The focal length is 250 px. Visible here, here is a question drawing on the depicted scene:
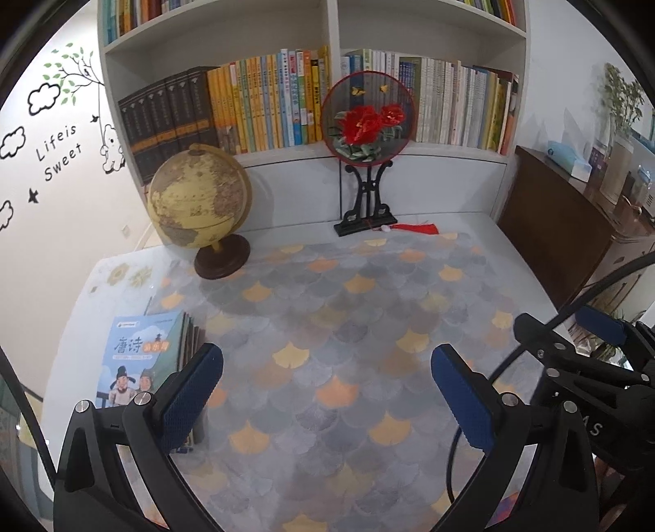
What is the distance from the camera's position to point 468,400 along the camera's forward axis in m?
0.07

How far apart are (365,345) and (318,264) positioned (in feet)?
0.64

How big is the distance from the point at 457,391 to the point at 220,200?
15.50 inches

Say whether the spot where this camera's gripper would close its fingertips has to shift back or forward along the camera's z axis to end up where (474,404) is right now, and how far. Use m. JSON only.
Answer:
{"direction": "back", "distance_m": 0.066}

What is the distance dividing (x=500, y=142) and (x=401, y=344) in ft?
1.93

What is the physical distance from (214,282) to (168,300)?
0.11 m

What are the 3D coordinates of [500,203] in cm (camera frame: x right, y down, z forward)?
(52.1, -20.1, 58.9)

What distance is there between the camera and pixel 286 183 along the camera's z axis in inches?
20.41

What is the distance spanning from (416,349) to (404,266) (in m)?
0.18

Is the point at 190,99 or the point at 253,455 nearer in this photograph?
the point at 253,455

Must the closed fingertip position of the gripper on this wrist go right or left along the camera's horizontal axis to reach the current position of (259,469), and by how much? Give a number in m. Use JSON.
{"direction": "left", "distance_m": 0.082}

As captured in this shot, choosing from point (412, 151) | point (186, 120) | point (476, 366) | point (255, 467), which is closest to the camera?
point (255, 467)

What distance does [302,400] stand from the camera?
30.7 centimetres

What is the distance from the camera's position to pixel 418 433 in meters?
0.26

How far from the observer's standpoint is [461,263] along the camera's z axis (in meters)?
0.47

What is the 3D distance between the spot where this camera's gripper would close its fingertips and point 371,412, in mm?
227

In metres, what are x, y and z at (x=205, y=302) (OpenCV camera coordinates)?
(-0.222, 0.059, 0.431)

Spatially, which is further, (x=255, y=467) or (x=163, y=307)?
(x=163, y=307)

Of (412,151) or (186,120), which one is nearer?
(186,120)

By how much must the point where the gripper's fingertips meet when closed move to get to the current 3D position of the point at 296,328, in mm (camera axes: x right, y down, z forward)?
(-45, 56, 258)

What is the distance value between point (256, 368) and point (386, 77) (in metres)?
0.53

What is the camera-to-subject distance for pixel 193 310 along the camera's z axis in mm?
416

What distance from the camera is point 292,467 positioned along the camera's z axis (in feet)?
0.79

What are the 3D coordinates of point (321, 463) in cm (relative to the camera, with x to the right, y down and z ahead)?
(-0.4, 23.7, 24.4)

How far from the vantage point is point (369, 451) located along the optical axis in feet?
0.83

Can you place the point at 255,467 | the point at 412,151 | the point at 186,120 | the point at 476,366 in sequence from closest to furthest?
the point at 255,467 → the point at 476,366 → the point at 186,120 → the point at 412,151

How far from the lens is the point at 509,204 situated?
1.866 ft
